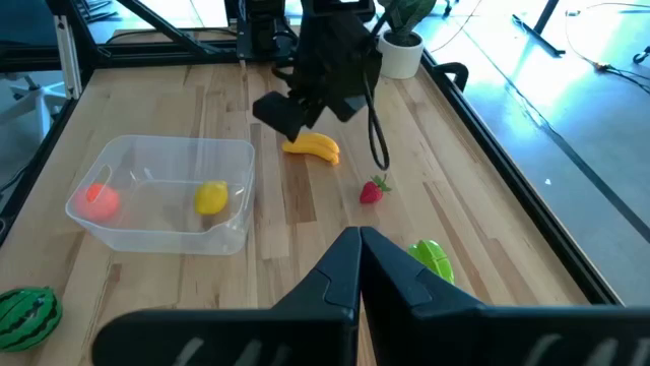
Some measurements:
Q1. If a tracker's offset is estimated x minus true x (rightward positive), and it put the estimate on the lemon when the truth was the strawberry @ <376, 187>, is the offset positive or negative?
A1. negative

Q2. If the lemon and the banana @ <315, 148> exchange spots in this image, where does the lemon sit relative to the banana, right or left?
A2. right

